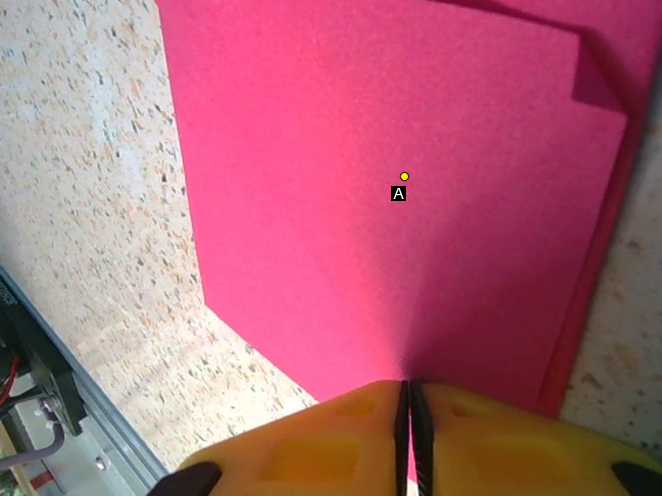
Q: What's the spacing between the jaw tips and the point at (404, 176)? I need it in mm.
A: 43
